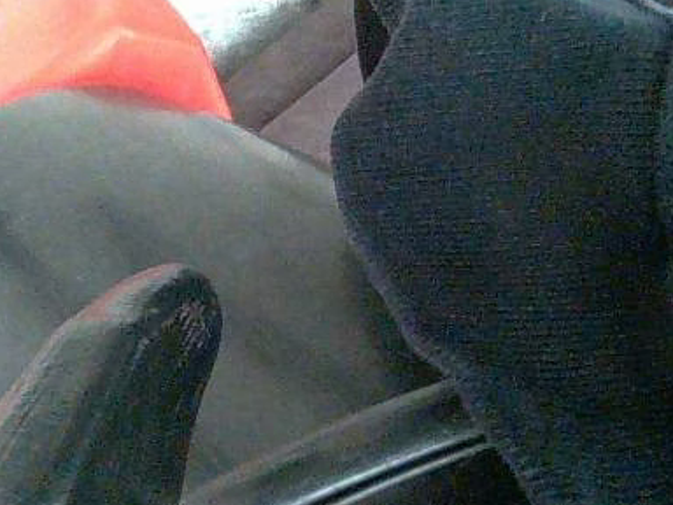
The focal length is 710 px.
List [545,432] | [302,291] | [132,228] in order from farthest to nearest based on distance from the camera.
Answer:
[132,228], [302,291], [545,432]

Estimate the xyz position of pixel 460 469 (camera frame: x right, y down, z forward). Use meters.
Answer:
(0.018, 0.031, 0.104)

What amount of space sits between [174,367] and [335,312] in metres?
0.057

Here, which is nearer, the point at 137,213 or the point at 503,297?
the point at 503,297

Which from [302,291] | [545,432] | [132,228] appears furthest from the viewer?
[132,228]

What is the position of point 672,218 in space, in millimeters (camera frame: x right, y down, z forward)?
(47, -5, 99)

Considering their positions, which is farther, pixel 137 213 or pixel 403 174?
pixel 137 213

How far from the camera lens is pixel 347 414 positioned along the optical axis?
117mm

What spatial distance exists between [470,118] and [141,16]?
0.283 metres

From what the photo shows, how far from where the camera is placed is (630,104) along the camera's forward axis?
10.0 centimetres

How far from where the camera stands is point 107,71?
1.099 ft

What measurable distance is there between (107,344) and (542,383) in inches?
2.33

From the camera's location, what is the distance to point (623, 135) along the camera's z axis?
0.101m

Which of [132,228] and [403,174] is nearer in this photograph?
[403,174]

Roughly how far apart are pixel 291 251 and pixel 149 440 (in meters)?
0.085

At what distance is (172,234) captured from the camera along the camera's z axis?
175mm

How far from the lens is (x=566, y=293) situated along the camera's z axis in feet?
0.333

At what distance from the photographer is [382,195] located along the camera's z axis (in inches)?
4.46

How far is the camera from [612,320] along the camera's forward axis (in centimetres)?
9.9

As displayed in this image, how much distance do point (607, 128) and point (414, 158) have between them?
2.9 centimetres

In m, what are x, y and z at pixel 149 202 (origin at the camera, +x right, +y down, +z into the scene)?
(-0.050, -0.013, 0.189)

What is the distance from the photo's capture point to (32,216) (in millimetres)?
210
